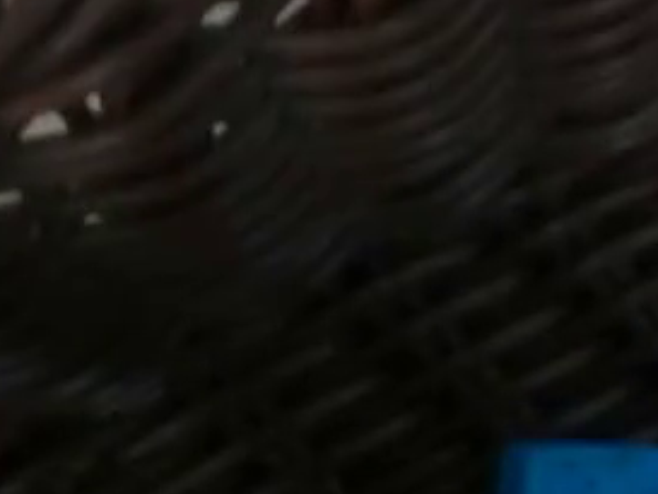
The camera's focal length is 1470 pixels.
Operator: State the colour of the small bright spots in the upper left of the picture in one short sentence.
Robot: They are whitish grey.
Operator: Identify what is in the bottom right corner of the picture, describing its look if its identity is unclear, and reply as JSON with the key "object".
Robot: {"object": "part of a plain bright blue object with a straight top edge"}
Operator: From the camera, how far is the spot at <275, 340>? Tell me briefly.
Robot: Approximately 0.161 m.
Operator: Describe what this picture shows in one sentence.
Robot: A dark, blurry close-up shows curved ridges with a few small pale spots at the top, a dark grid-like surface below them, and part of a bright blue object at the bottom right.
